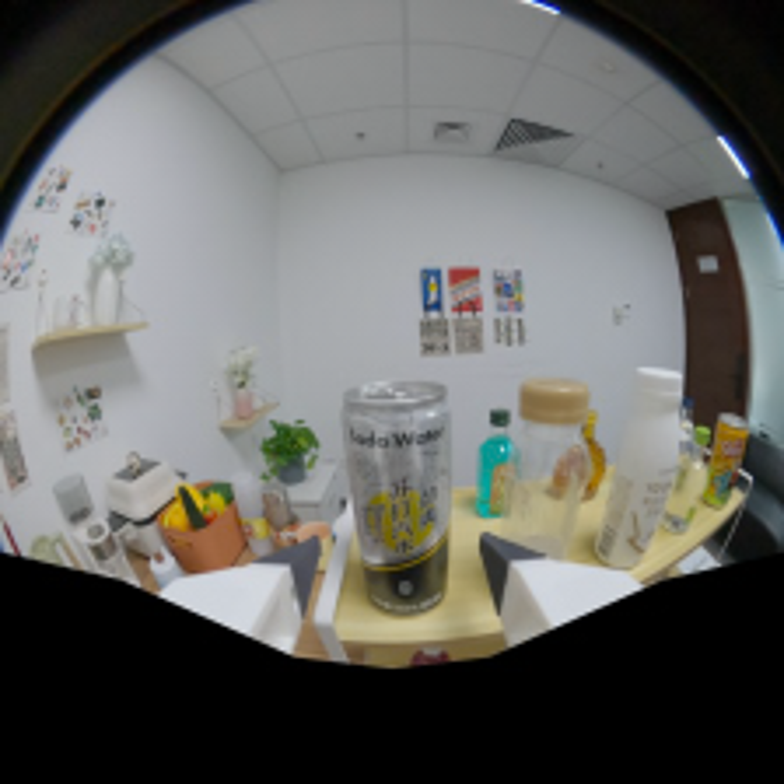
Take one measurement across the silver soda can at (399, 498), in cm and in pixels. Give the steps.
Real size ≈ 4.6 cm
Edge pixels: (355, 498), (449, 498)
Apparent size = 449 − 355 = 94 px
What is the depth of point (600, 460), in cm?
24.9
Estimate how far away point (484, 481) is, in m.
0.257
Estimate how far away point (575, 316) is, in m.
1.839
